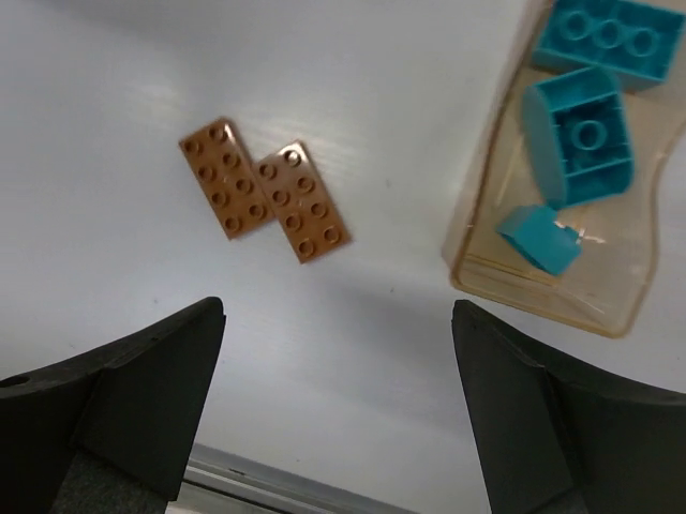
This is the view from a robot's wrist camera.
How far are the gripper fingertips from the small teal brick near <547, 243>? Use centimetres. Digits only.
11.7
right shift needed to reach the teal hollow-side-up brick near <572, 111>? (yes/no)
yes
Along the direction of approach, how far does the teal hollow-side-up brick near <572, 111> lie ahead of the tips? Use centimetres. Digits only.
9.0
